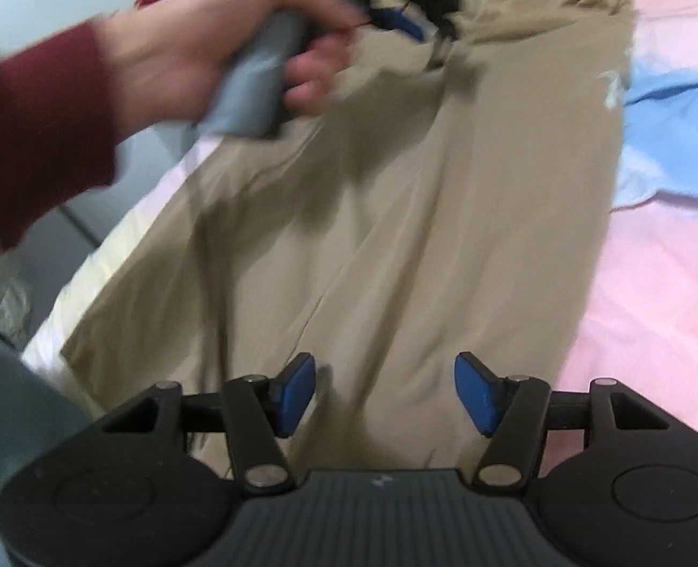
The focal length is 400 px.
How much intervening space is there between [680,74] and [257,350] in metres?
0.39

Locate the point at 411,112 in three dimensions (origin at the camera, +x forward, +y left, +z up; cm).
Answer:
(29.0, -4.7, 13.4)

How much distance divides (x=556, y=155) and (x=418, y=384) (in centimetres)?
15.5

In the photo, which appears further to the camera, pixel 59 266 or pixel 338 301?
pixel 59 266

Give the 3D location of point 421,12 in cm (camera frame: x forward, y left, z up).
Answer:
(21.1, -4.3, 17.4)

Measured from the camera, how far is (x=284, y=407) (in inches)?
3.88

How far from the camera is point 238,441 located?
6.9 cm

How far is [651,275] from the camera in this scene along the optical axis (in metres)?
0.15

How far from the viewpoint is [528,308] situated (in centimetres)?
16.2

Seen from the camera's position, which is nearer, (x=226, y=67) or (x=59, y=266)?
(x=226, y=67)

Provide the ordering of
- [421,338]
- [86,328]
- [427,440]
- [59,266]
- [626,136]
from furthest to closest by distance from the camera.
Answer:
[59,266], [86,328], [626,136], [421,338], [427,440]

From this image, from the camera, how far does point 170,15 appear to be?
0.429 ft

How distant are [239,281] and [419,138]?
156mm

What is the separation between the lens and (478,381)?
108mm

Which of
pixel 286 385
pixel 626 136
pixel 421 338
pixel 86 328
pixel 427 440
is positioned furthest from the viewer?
pixel 86 328

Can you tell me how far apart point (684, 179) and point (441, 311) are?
0.17 metres

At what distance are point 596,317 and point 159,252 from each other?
0.930 ft

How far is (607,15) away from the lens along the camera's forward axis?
0.26m

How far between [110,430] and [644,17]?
1.695ft

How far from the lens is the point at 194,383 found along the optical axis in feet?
0.69

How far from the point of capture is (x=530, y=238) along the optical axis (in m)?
0.18

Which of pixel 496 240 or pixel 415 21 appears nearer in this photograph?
pixel 496 240

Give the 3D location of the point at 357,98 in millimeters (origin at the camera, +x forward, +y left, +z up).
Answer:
(329, -5, 164)
